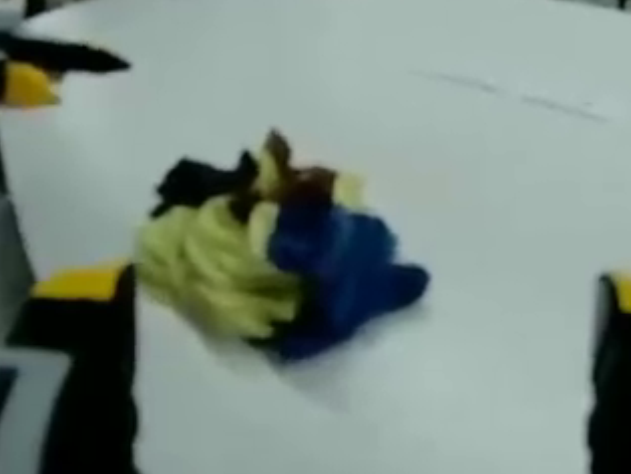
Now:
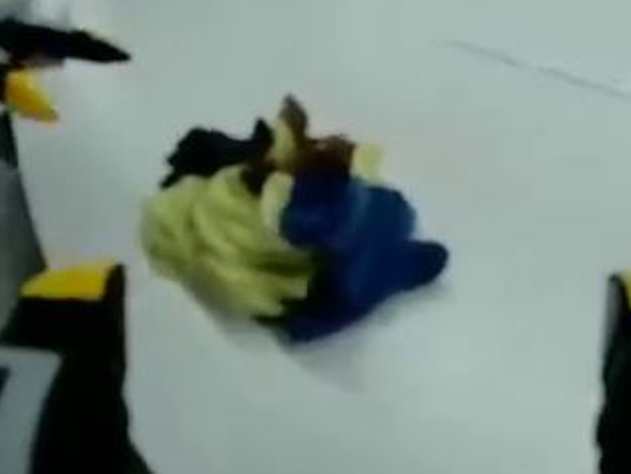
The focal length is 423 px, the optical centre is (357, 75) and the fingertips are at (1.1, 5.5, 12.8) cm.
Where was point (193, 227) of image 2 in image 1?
[185, 256]
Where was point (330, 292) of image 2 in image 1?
[316, 317]
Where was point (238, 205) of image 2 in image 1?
[227, 235]
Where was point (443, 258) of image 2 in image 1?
[424, 281]
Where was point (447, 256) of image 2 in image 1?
[428, 279]
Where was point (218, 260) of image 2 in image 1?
[209, 286]
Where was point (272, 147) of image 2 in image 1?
[257, 178]
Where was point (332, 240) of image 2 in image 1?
[318, 266]
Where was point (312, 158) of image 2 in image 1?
[296, 187]
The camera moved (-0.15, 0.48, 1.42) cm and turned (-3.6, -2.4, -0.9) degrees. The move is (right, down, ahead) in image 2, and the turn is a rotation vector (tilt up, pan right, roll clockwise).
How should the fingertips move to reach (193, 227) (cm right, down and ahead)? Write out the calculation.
In image 1: (185, 256)
Lens distortion: too large to triangulate
Estimated depth ~ 26.1 cm
Right of the camera ~ -11.2 cm
Down from the camera ~ 10.5 cm
Offset = (right, down, depth) - fingertips = (-11.2, 10.5, 26.1) - (1.1, 5.5, 12.8) = (-12.3, 5.0, 13.3) cm
Would closing now pinch that exact spot? no
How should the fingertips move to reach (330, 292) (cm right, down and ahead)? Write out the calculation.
In image 1: (316, 317)
Lens distortion: too large to triangulate
Estimated depth ~ 22.6 cm
Right of the camera ~ -1.6 cm
Down from the camera ~ 12.8 cm
Offset = (right, down, depth) - fingertips = (-1.6, 12.8, 22.6) - (1.1, 5.5, 12.8) = (-2.7, 7.3, 9.8) cm
Would closing now pinch that exact spot? no
